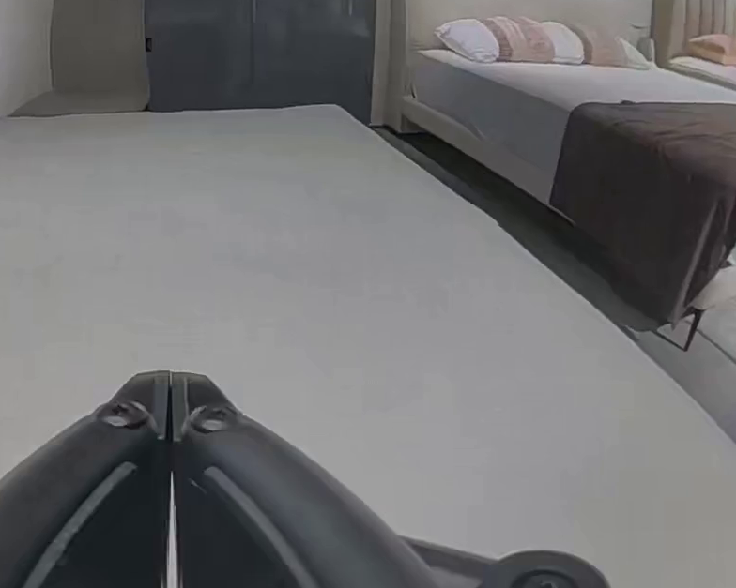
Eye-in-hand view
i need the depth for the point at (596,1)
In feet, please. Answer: roughly 10.1 feet
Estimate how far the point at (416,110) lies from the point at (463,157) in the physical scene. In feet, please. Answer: roughly 1.2 feet
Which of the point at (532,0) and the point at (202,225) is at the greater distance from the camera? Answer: the point at (532,0)
